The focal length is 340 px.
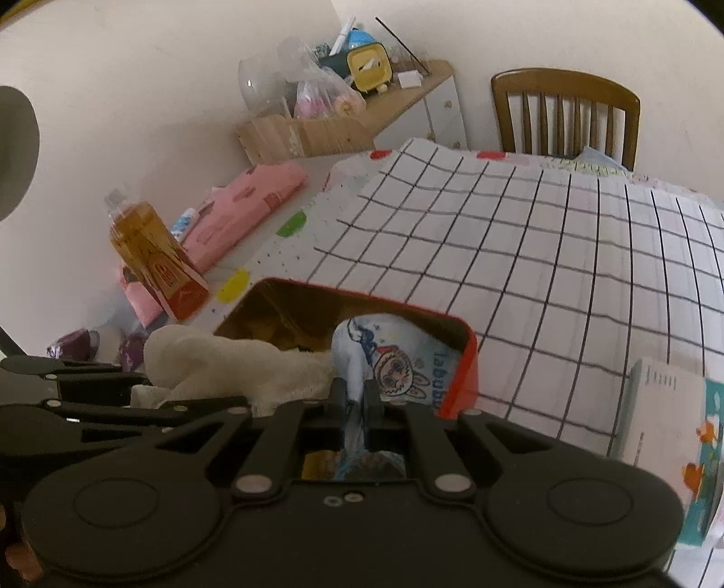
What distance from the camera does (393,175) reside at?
0.42 meters

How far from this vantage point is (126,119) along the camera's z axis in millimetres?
472

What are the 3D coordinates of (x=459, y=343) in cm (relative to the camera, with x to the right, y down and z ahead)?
(6.1, 2.1, 19.3)

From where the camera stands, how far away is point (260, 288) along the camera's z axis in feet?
0.90

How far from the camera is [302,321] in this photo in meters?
0.29

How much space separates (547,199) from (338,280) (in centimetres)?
25.3

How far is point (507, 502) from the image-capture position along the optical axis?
0.05 metres

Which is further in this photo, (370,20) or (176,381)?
(370,20)

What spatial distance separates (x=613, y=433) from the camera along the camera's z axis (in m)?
0.16

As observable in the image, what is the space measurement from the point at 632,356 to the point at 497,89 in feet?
3.02

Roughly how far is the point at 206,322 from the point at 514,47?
3.496 ft

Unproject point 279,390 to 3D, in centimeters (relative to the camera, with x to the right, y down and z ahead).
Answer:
(-3.9, 4.1, 16.5)

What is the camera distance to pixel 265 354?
173mm

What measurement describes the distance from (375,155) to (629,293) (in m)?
0.45

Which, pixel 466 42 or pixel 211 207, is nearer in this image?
pixel 211 207

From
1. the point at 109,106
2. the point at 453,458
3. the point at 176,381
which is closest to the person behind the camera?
the point at 453,458

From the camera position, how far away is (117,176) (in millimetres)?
500

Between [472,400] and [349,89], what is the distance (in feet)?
2.32

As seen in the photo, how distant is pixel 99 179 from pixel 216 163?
0.28m

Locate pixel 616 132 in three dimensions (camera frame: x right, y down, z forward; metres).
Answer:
(0.714, -0.483, 0.617)

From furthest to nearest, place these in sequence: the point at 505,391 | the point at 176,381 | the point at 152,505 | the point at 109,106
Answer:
the point at 109,106 → the point at 505,391 → the point at 176,381 → the point at 152,505

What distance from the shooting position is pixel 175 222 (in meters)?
0.64

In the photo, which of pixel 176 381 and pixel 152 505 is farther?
pixel 176 381
